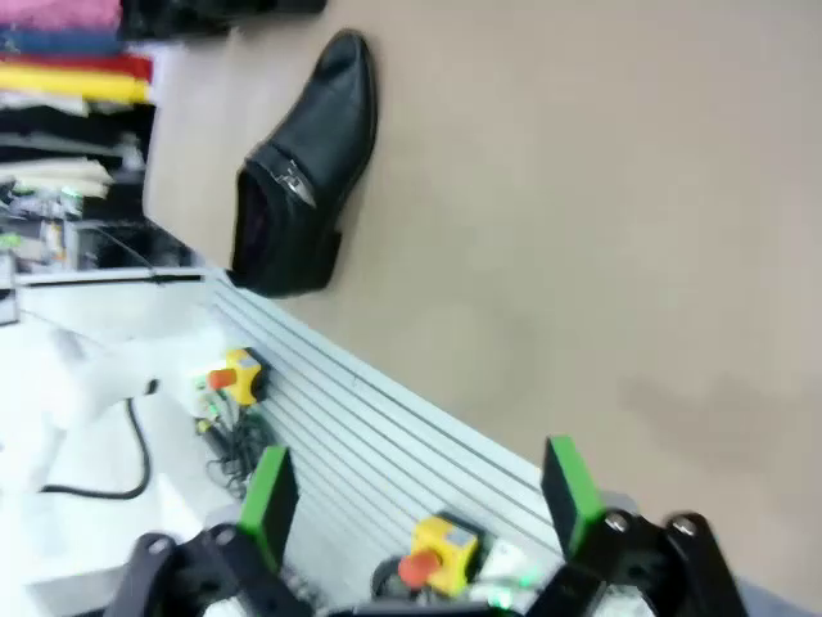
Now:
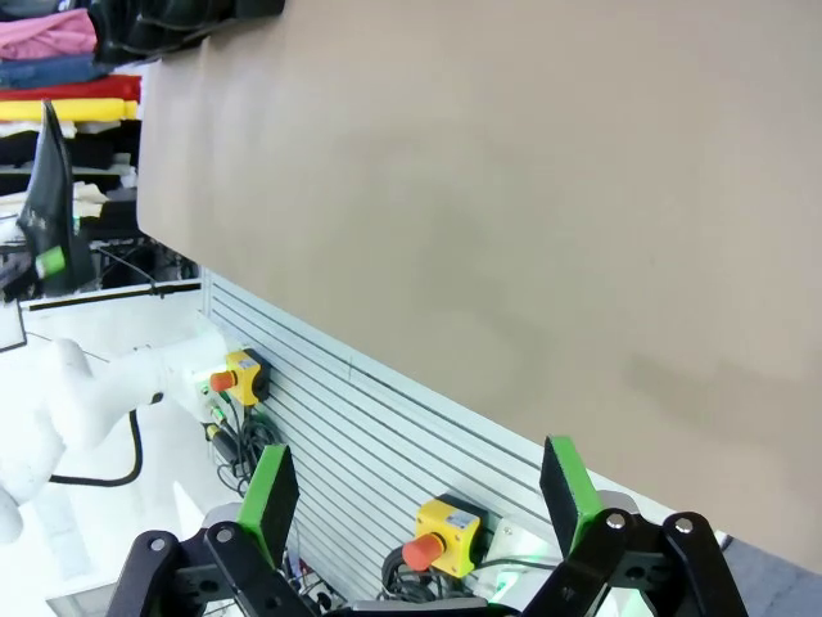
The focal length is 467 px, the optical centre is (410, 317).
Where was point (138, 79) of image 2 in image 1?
[151, 60]
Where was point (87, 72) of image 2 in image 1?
[102, 48]
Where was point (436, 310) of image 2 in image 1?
[462, 332]
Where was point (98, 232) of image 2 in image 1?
[99, 212]
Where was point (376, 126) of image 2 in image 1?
[415, 140]
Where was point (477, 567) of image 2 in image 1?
[470, 585]
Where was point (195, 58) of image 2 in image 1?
[222, 46]
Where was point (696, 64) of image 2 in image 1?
[747, 118]
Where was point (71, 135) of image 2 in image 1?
[83, 113]
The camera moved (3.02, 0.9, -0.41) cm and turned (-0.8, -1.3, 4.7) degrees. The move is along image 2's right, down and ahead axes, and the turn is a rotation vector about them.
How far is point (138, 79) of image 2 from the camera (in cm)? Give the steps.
Match in image 1: (151, 60)
Lens distortion: too large to triangulate
Depth ≈ 156.3 cm
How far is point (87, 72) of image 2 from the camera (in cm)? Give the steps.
Match in image 1: (102, 48)
Lens distortion: too large to triangulate
Depth ≈ 134.6 cm
